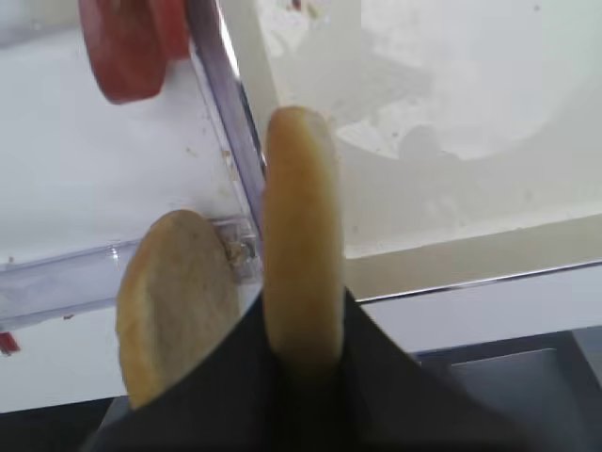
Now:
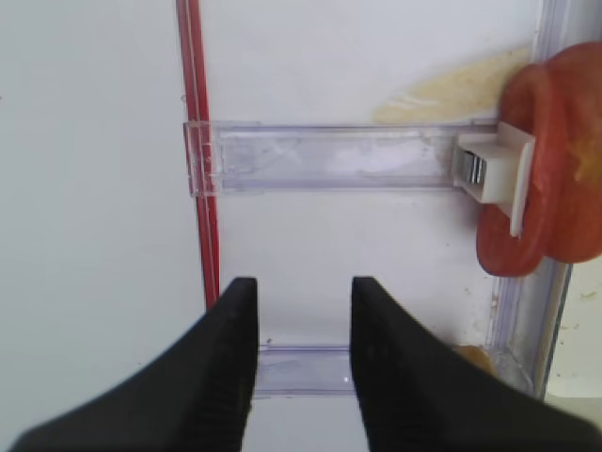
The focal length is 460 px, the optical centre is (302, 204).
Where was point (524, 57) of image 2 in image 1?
out of view
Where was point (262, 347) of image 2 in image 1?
[9, 268]
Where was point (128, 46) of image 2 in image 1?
out of view
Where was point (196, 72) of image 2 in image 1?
out of view
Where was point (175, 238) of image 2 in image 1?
out of view
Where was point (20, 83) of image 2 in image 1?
out of view
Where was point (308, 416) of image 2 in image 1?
[97, 336]
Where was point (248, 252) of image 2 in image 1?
out of view
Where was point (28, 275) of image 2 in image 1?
out of view
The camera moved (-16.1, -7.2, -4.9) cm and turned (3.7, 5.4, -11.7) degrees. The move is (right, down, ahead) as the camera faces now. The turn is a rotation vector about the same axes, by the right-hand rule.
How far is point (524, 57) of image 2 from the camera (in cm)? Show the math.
Same point in image 1: out of view, so can't triangulate
Depth ≈ 21.6 cm
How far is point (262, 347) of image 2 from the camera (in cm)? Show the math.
Same point in image 1: (9, 268)
Lens distortion: small
With the camera's turn undone = (9, 268) rotated by (-3.7, -5.4, 11.7) degrees = (-69, 234)
Shift in x = -69 − 262 = -331 px
Pixels from centre = -69 − 302 = -371 px
Depth = (focal length × move right − pixels from centre × move ahead) / shift = (460 × (-16.1) − (-371) × (-4.9)) / (-331) = (-7406 − 1817.9) / (-331) = -9223.9 / (-331) = 27.9 cm
